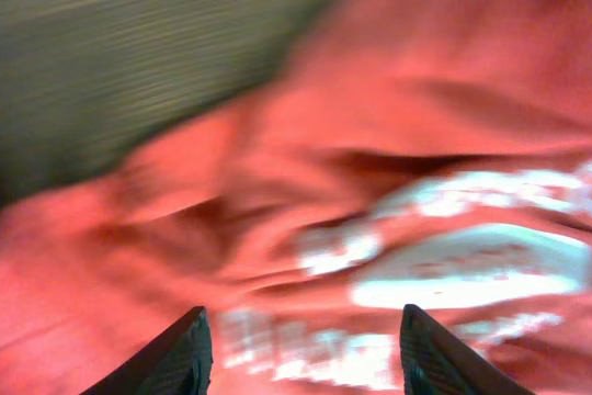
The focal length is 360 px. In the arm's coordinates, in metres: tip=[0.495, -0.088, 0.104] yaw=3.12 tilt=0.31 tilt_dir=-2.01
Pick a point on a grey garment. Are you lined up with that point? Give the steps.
Grey garment: pixel (89, 70)
Going straight down, the gripper lands at: (282, 226)
Gap right in the picture ≈ -0.096 m
Gap up in the picture ≈ 0.082 m
Picture right, in the arm's axes = (cos(yaw), sin(yaw)) = (cos(3.12), sin(3.12)) = (-1.000, 0.022)
Picture up, in the arm's axes = (-sin(yaw), cos(yaw)) = (-0.022, -1.000)
Move = gap right · picture right + gap up · picture up = -0.096 · (-1.000, 0.022) + 0.082 · (-0.022, -1.000) = (0.094, -0.084) m
Target = tip + move = (0.495, -0.088) + (0.094, -0.084) = (0.589, -0.172) m
Distance to move = √(0.094² + (-0.084)²) = 0.126 m
Lined up (within 0.02 m)? 0.126 ≥ 0.02, so no
